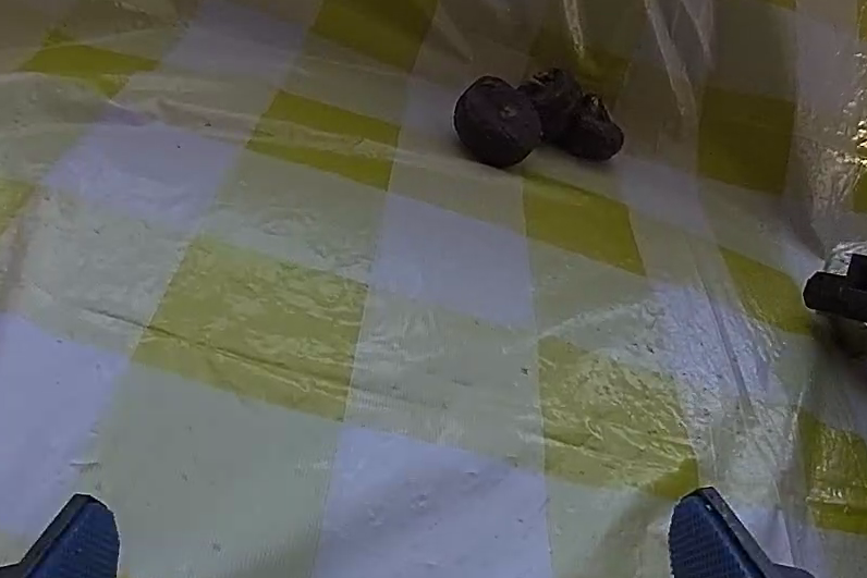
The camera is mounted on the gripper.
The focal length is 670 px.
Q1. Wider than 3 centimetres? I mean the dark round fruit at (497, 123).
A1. yes

